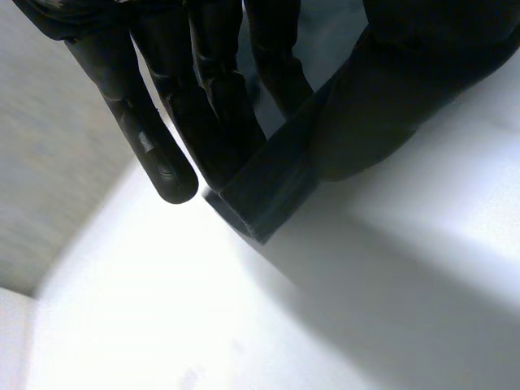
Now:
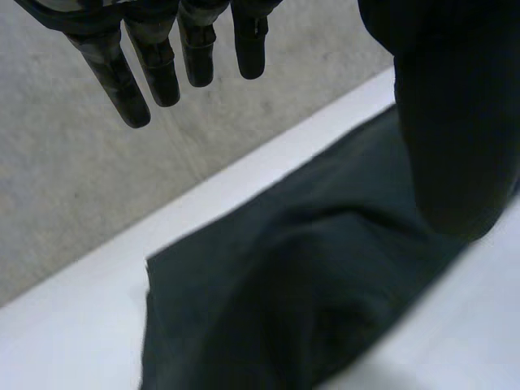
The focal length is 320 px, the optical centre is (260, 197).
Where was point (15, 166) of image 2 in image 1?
[38, 130]
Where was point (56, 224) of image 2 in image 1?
[89, 167]
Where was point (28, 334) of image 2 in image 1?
[108, 240]
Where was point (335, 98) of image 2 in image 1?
out of view
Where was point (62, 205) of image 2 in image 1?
[87, 150]
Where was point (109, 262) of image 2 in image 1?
[141, 181]
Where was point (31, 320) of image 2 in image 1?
[106, 233]
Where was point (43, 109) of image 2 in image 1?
[35, 75]
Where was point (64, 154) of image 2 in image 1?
[69, 109]
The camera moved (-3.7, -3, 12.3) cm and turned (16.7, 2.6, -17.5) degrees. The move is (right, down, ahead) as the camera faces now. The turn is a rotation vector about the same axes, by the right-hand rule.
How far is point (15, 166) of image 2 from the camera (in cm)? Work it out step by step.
Match in image 1: (38, 130)
Lens distortion: small
Corrected for the turn = (38, 130) rotated by (-16.7, -2.6, 17.5) degrees = (44, 158)
Disparity in x = 44 - 15 = 29 px
Pixels from centre = 44 - 260 = -216 px
Depth = (focal length * move right - pixels from centre * move ahead) / disparity = (320 * (-3.7) - (-216) * 12.3) / 29 = (-1184 - (-2656.8)) / 29 = 1472.8 / 29 = 50.8 cm
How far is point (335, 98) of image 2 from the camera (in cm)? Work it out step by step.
Match in image 1: out of view, so can't triangulate
Depth by eye ≈ 80.0 cm
